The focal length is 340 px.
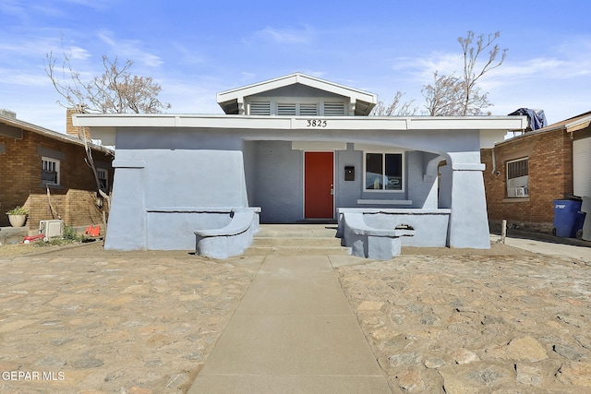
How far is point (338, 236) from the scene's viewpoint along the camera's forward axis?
29.7 feet

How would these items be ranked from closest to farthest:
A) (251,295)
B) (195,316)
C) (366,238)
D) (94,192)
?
(195,316)
(251,295)
(366,238)
(94,192)

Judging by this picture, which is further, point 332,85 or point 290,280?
point 332,85

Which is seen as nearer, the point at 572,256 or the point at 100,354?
the point at 100,354

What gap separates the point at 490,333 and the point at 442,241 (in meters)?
6.05

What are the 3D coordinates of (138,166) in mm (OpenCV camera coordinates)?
(-4166, -811, 8945)

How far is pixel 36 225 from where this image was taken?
11.8m

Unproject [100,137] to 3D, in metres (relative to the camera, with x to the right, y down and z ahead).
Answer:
(-5.60, -1.70, 9.64)

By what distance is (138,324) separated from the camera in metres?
3.80

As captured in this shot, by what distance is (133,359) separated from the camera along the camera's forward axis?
2990 millimetres

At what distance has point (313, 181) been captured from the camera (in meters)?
12.0

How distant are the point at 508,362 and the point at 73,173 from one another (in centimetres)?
1593

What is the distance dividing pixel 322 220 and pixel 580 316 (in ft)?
27.1

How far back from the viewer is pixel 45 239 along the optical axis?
1132cm

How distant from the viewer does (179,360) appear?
9.82 feet

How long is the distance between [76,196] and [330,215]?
10.5 metres

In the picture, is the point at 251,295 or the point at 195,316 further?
the point at 251,295

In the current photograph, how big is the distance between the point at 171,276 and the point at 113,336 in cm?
256

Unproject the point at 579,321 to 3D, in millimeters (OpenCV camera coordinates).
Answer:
(3274, 1437, 3875)

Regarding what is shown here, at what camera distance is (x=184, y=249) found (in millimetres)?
8914

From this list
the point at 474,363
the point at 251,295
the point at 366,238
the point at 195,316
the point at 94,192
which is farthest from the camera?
the point at 94,192

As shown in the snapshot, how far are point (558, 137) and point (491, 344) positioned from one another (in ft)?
41.7

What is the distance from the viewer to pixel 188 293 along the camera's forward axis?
16.3 ft
